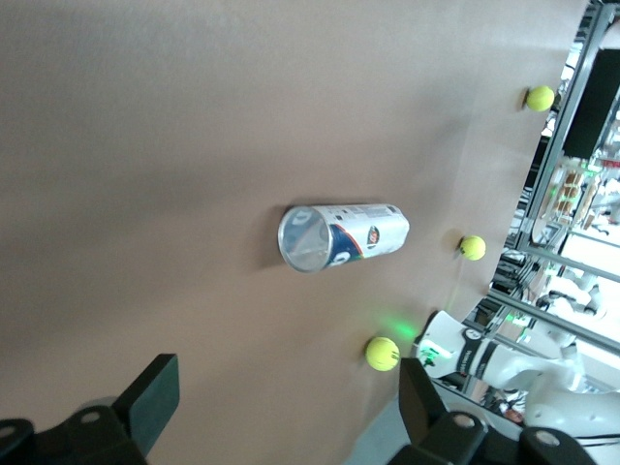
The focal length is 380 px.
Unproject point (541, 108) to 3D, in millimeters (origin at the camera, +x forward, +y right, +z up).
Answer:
(1052, 644, 361)

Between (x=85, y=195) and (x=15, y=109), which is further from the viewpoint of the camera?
(x=85, y=195)

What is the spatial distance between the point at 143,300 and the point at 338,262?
209 mm

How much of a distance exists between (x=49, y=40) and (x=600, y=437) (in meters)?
1.11

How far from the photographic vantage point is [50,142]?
23.7 centimetres

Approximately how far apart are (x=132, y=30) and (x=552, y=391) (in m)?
1.06

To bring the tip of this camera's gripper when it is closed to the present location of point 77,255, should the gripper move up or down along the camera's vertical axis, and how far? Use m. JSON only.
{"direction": "up", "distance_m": 0.049}

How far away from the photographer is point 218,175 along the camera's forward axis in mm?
346

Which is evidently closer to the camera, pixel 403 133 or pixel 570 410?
pixel 403 133

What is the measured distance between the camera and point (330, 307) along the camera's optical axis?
60.0cm

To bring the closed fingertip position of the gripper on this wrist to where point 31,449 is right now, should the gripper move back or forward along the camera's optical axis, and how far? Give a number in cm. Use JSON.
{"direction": "back", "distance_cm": 6.4}

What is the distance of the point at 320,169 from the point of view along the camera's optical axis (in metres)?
0.46

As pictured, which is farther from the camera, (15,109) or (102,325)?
(102,325)

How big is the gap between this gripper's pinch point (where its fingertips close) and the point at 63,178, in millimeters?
206

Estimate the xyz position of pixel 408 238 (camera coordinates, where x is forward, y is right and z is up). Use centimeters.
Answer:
(74.8, 18.9, -0.4)

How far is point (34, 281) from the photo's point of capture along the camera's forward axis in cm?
25.8

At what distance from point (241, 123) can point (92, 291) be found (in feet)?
0.62

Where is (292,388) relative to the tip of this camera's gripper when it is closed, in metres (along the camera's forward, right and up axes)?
(0.431, -0.023, -0.180)

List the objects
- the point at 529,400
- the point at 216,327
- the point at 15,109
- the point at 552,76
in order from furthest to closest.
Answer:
the point at 552,76
the point at 529,400
the point at 216,327
the point at 15,109

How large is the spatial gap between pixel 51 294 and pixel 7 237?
0.171ft

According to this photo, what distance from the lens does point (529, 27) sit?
866 mm

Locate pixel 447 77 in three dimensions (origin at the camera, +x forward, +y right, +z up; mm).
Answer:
(633, 227, 271)

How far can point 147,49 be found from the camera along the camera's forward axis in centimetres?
26.2

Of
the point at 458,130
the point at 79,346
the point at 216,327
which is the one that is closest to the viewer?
the point at 79,346

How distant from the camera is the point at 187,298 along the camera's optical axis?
0.37m

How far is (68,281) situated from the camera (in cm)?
27.5

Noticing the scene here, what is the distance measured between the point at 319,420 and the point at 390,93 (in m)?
0.60
